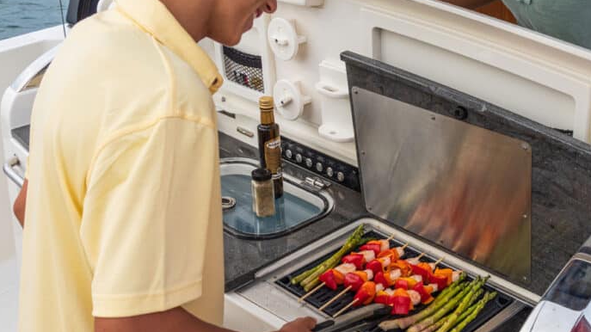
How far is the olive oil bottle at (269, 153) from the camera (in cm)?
201.4
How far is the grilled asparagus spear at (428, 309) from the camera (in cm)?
160.5
